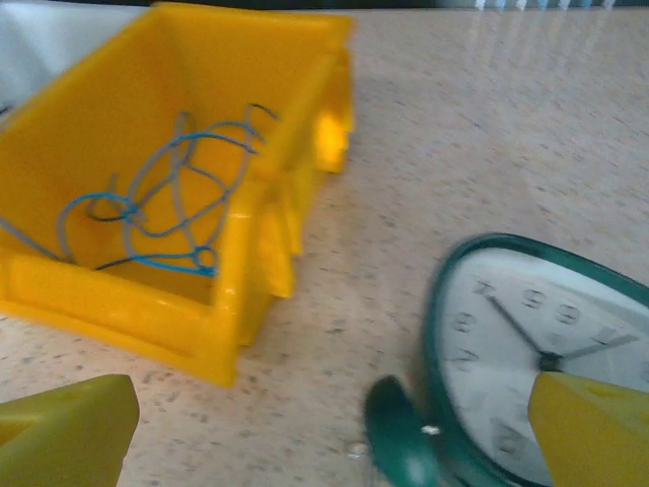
**Question:** Compute the depth of pixel (353, 286) in camera coordinates. Give it in mm.
**Answer:** Approx. 196 mm.

**Question:** What's the depth to pixel (68, 255)? Give it in mm.
**Answer:** Approx. 189 mm.

**Question:** Pixel (283, 99) farther than pixel (190, 309) by? Give it in mm.
**Answer:** Approx. 99 mm.

**Question:** I'd like to know which is nearer the camera: pixel (417, 365) or pixel (538, 253).
**Answer:** Pixel (538, 253).

**Question:** Next, the distance between pixel (353, 286) and pixel (417, 365). Give it in mm.
**Answer:** Approx. 48 mm.

